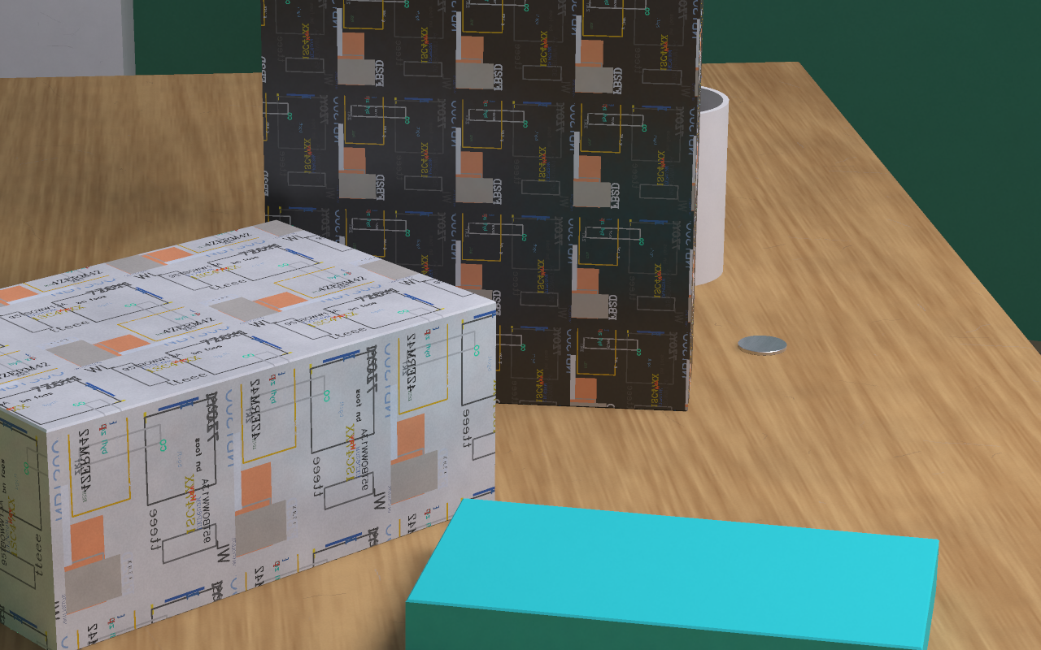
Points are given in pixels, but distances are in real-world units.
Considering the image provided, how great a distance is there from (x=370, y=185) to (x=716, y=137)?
0.25m

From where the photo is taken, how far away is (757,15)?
418.1cm

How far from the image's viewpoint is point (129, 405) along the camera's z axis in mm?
1093

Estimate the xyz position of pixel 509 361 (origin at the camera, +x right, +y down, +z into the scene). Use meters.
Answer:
(-0.005, 0.017, 1.347)

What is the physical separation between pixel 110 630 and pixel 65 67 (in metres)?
1.59

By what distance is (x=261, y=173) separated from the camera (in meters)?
1.70

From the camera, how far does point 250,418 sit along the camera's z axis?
113.5cm

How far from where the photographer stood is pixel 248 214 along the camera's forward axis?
1629 millimetres

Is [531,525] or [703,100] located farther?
[703,100]

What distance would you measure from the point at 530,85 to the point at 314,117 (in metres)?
0.10

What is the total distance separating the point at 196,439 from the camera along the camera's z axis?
1.12 m

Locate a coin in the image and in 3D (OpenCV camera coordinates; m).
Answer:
(762, 345), at (0.119, 0.010, 1.427)

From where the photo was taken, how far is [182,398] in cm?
110.9

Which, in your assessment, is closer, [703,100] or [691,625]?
[691,625]

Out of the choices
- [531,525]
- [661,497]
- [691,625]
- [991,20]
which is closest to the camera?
[691,625]

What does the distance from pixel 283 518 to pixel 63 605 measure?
10.5 centimetres

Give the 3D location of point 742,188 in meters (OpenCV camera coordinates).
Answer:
(0.129, -0.079, 1.684)

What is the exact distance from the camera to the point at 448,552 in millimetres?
1137
